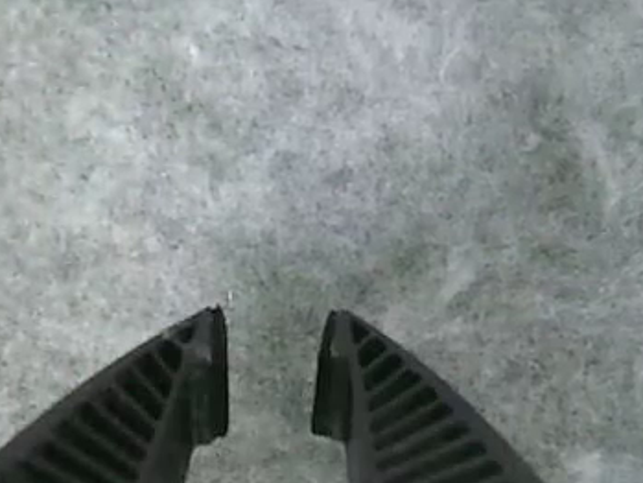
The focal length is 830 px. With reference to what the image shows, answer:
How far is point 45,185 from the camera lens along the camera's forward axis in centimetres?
14.8

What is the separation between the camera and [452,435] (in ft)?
0.351

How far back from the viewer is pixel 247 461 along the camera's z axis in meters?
0.149

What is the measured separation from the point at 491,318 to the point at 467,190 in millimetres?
24

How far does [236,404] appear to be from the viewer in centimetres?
15.0

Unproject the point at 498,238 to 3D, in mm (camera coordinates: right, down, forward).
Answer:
(33, -1, 158)

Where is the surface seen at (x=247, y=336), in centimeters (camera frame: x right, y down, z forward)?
(-1.3, 1.7, 15.1)

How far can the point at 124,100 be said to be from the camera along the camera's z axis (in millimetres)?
151

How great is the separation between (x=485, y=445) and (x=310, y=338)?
0.181 ft

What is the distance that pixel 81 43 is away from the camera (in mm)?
150

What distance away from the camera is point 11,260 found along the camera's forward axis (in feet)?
0.479

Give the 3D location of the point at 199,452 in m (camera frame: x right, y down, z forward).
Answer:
(-0.021, 0.037, 0.147)

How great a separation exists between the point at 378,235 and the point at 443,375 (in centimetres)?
2.8

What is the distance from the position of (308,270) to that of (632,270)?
6.2 centimetres

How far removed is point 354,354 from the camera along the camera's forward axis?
12.2 centimetres

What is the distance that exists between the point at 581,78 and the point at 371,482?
0.098 meters

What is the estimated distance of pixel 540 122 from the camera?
0.526 ft

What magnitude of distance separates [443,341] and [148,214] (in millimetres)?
59
